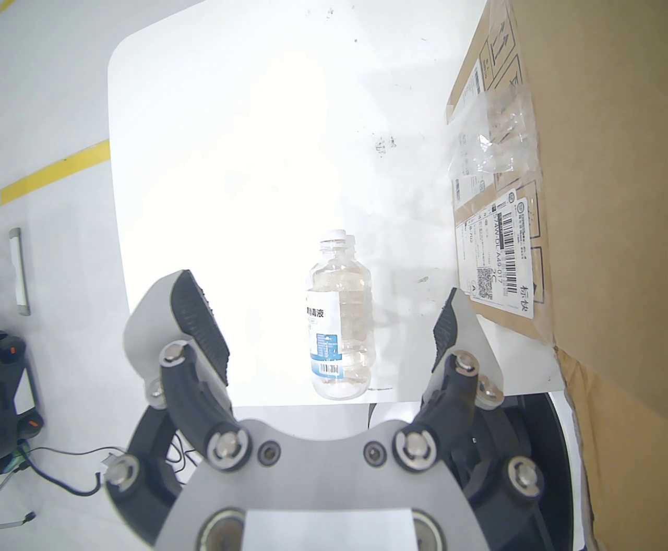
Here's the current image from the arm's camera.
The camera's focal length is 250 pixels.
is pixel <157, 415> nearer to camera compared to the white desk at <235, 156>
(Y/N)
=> Y
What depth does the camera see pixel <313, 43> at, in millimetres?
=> 302 millimetres
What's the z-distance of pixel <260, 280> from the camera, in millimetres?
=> 333 millimetres
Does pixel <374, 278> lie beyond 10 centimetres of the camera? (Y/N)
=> Y
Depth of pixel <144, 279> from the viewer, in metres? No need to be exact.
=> 0.37 metres
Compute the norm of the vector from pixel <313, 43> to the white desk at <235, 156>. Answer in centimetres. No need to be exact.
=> 17 centimetres
